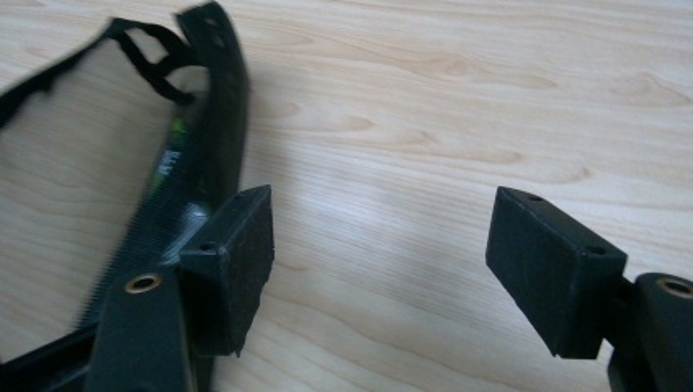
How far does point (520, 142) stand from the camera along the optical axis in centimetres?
19.4

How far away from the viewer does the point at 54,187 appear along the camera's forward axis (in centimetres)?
22.0

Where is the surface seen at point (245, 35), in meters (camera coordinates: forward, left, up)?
(0.270, 0.076, 0.123)

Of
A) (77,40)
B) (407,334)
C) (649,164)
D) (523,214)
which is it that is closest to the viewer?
(523,214)

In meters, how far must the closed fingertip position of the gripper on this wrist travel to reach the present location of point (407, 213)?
0.07

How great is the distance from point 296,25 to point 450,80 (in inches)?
4.97

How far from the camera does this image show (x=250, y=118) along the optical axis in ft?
0.75

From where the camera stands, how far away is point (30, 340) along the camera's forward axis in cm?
17.4

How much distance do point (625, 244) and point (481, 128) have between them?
0.09m

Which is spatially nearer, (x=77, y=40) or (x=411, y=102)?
(x=411, y=102)

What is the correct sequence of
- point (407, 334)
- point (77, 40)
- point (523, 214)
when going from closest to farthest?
point (523, 214), point (407, 334), point (77, 40)

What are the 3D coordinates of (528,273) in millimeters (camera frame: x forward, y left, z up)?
(86, -44, -19)

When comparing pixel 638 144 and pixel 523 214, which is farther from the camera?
pixel 638 144

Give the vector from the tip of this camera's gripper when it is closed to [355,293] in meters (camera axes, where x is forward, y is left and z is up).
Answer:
(0.053, 0.004, -0.039)

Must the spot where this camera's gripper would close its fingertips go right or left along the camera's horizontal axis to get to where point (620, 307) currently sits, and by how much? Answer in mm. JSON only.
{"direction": "right", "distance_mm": 44}

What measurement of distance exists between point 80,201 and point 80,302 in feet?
0.21

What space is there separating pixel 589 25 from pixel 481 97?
0.313 ft

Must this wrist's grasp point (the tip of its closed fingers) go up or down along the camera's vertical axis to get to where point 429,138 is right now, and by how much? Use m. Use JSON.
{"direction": "up", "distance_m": 0.039}

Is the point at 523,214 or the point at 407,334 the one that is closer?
the point at 523,214

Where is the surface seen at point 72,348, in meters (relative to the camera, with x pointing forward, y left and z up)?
(0.060, 0.047, -0.026)

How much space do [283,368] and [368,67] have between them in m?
0.19

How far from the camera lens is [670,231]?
16.1cm

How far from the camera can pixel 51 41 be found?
0.30 metres

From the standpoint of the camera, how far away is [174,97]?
0.23m

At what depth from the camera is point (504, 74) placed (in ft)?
0.72

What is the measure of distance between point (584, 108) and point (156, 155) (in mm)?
257

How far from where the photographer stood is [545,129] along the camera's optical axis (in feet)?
0.64
